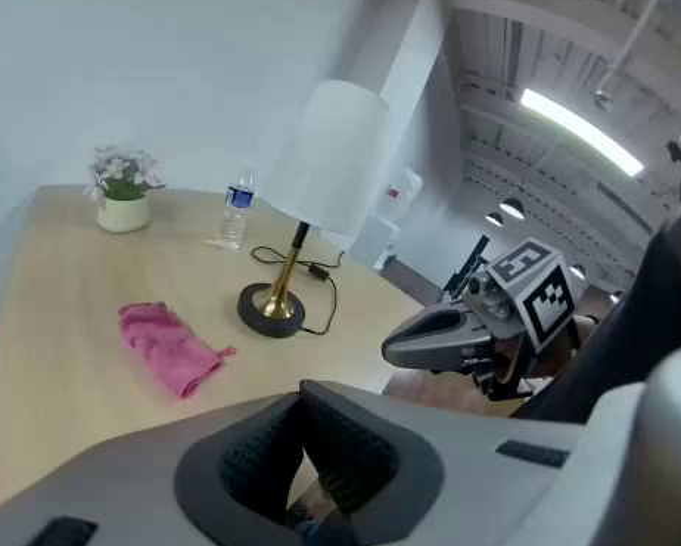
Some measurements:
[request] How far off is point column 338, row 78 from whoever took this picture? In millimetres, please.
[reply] 1086 millimetres
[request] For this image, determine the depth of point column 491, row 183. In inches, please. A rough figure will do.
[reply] 178 inches
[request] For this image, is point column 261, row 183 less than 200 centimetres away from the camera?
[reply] Yep
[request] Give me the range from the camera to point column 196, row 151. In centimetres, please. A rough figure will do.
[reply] 73 centimetres
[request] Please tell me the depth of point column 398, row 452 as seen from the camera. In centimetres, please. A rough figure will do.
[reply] 5 centimetres
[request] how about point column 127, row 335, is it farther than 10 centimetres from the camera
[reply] Yep
